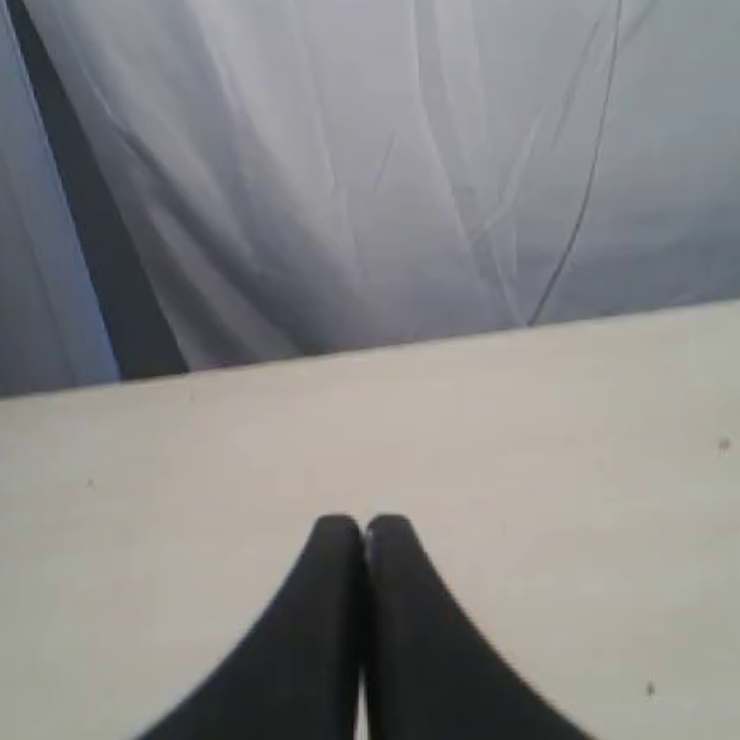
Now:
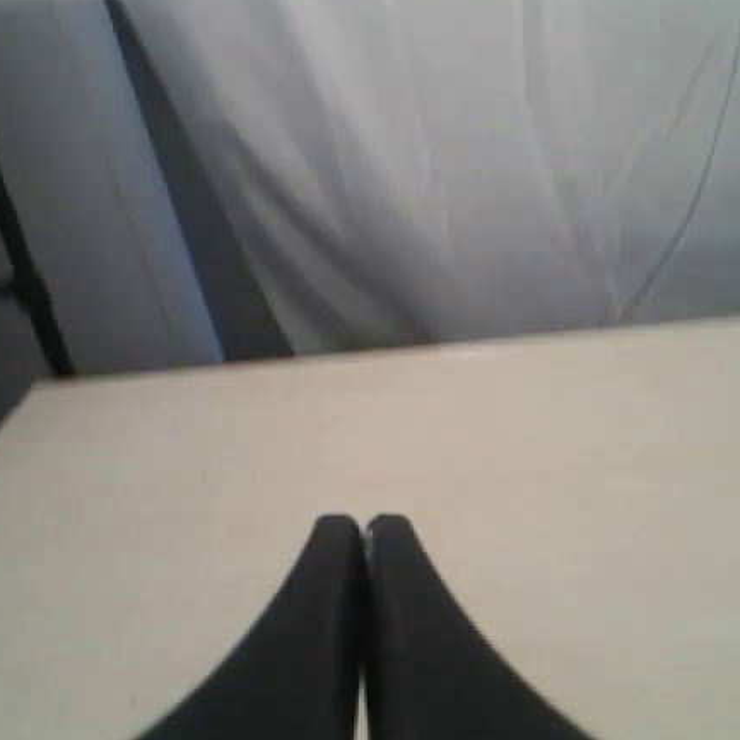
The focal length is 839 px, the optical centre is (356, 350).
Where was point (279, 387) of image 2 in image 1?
[175, 380]
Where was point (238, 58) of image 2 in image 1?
[141, 67]
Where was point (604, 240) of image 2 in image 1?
[502, 249]
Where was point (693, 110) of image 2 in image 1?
[578, 120]
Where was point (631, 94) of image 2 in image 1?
[520, 105]
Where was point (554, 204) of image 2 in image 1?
[453, 213]
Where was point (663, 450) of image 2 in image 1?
[557, 412]
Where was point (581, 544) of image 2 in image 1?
[476, 491]
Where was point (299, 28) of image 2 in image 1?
[202, 35]
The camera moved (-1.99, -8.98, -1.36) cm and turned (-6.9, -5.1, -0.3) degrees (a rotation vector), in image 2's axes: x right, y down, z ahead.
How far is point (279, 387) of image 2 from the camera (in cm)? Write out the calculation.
Same point in image 1: (175, 380)
Lens distortion: small
Corrected for the turn = (175, 380) rotated by (6.9, 5.1, 0.3) degrees = (252, 278)
Disparity in y = 278 - 387 = -109 px
Pixels from centre = 278 - 350 = -72 px
Depth = (focal length * move down - pixels from centre * move ahead) / disparity = (839 * (-8.98) - (-72) * (-1.36)) / (-109) = (-7534.22 - 97.92) / (-109) = -7632.14 / (-109) = 70.0 cm
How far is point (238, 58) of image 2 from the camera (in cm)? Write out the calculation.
Same point in image 1: (141, 67)
Lens distortion: small
Corrected for the turn = (141, 67) rotated by (6.9, 5.1, 0.3) degrees = (212, -45)
Disparity in y = -45 - 58 = -103 px
Pixels from centre = -45 - 350 = -395 px
Depth = (focal length * move down - pixels from centre * move ahead) / disparity = (839 * (-8.98) - (-395) * (-1.36)) / (-103) = (-7534.22 - 537.2) / (-103) = -8071.42 / (-103) = 78.4 cm
